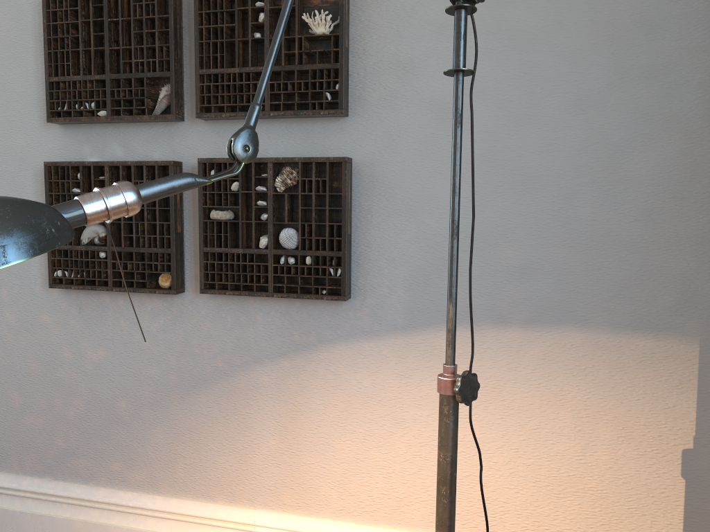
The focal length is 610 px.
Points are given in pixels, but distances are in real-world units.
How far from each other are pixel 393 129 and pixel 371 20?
32cm

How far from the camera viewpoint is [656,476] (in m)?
1.65

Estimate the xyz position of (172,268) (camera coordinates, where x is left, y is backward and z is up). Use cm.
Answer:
(56, -191, -2)

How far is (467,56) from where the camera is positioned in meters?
1.72

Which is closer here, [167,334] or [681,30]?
[681,30]

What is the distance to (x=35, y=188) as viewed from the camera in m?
2.09

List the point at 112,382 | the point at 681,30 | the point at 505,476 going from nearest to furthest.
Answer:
1. the point at 681,30
2. the point at 505,476
3. the point at 112,382

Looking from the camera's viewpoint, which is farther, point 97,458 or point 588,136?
point 97,458

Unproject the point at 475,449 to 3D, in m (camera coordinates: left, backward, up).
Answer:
(-0.34, -1.76, -0.54)

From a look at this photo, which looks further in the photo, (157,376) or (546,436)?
(157,376)

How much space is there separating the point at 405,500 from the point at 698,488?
31.1 inches

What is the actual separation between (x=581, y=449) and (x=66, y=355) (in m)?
1.66

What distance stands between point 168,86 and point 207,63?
16cm

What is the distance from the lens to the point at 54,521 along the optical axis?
2.08 meters

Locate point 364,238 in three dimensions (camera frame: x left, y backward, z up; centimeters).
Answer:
(-3, -182, 7)

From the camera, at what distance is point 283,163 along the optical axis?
1822 millimetres

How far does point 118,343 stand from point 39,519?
67cm

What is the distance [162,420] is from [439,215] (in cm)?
112

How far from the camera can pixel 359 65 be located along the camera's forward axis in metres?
1.80

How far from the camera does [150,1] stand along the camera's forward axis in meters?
1.91

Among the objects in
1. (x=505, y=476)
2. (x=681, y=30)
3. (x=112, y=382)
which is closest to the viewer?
(x=681, y=30)

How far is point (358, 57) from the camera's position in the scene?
5.90 feet

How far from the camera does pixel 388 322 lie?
181 centimetres
